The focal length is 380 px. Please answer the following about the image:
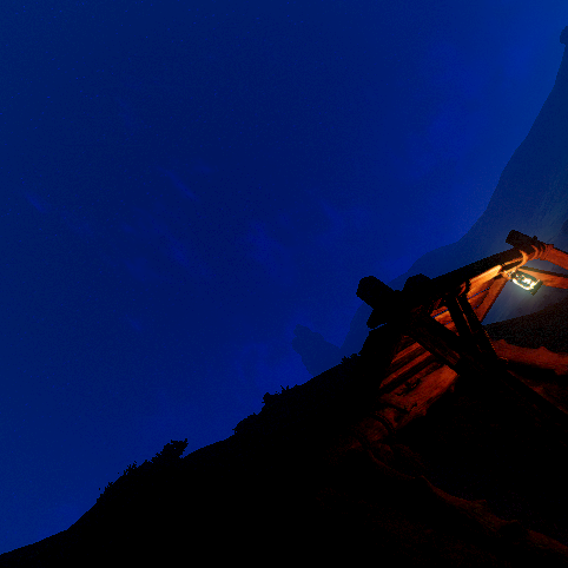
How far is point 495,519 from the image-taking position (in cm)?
343

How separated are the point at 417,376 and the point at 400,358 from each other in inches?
63.0

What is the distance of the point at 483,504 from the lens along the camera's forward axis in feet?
11.8

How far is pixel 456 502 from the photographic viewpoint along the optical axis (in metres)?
3.68

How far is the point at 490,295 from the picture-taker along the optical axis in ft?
23.1

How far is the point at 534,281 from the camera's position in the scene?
5156mm

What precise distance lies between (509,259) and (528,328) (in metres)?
5.67

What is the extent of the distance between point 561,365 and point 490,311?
68.8 meters

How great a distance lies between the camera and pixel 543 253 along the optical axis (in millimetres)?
6680

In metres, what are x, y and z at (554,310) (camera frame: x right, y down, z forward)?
(8.25, 0.86, 10.85)

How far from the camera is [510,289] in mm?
61233

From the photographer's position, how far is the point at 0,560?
668 centimetres

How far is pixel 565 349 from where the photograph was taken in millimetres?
8051

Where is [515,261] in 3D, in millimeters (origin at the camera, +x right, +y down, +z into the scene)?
(3639, -320, 5675)

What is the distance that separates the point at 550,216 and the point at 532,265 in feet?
86.4

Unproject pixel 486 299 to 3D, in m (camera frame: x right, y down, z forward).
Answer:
(4.01, 0.35, 7.13)
